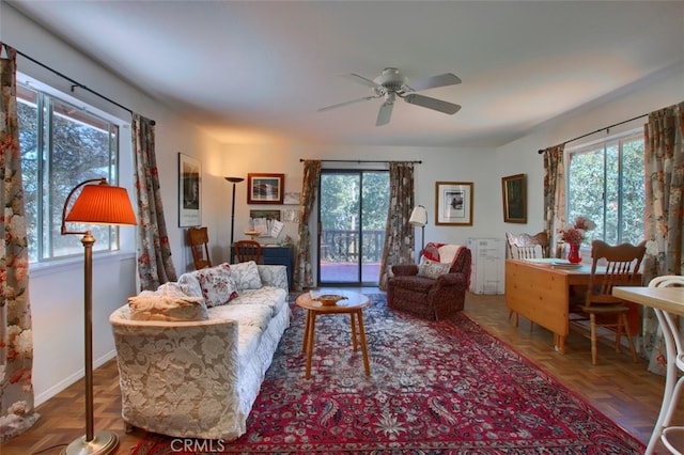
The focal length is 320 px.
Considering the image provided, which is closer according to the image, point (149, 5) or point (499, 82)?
point (149, 5)

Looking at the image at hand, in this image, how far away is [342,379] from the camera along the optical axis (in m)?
2.37

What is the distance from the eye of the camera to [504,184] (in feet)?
17.1

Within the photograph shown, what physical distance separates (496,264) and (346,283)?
8.09 ft

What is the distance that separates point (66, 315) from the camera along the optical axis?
232 cm

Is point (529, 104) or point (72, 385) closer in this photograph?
point (72, 385)

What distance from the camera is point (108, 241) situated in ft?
9.62

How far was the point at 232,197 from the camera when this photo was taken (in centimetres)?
538

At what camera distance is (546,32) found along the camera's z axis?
2.12 meters

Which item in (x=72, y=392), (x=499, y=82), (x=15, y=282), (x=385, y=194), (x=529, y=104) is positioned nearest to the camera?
(x=15, y=282)

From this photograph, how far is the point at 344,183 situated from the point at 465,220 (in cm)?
221

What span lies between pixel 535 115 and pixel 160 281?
4537 millimetres

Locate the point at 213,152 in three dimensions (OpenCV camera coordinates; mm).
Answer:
(-2031, -1188, 5070)

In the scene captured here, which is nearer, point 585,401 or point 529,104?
point 585,401

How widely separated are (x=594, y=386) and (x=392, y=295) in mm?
2225

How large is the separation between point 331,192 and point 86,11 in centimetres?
394

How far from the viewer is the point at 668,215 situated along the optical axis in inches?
102

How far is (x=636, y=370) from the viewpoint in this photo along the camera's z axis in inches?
101

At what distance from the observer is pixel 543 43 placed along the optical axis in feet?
7.34

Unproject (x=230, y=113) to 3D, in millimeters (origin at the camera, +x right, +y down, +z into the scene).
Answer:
(-1350, -1376, 3887)

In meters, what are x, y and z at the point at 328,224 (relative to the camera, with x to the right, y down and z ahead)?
(-0.23, -0.05, 5.57)

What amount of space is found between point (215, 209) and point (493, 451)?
476 centimetres

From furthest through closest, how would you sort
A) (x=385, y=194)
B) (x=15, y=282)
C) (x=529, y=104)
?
1. (x=385, y=194)
2. (x=529, y=104)
3. (x=15, y=282)
